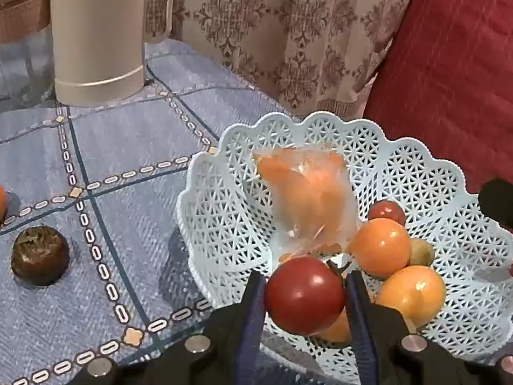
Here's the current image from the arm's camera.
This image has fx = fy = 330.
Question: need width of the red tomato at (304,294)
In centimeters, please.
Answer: 2.9 centimeters

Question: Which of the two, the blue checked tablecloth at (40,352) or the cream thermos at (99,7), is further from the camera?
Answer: the cream thermos

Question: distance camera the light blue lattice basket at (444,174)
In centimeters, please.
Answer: 25.6 centimeters

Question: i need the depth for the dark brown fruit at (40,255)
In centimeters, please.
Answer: 15.1 centimeters

